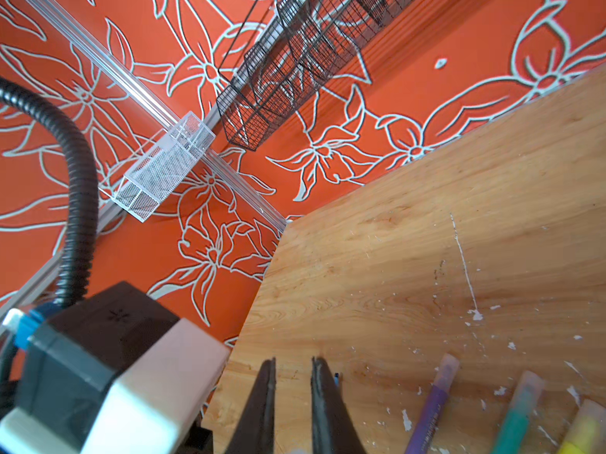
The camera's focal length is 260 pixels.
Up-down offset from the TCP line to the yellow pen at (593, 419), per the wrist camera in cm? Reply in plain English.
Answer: It's 12.5 centimetres down.
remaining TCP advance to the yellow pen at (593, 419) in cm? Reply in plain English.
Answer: The yellow pen at (593, 419) is 5.0 centimetres ahead.
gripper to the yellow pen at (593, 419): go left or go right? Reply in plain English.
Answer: Right, I think.
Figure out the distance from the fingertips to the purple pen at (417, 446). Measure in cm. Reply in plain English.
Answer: approx 26.7 centimetres
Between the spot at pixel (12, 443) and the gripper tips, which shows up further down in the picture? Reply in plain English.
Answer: The spot at pixel (12, 443) is further down in the picture.
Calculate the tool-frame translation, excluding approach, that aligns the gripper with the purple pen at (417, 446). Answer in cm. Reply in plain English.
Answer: It's 12.8 centimetres right and 22.2 centimetres down.
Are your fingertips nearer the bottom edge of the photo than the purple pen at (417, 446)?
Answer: No.
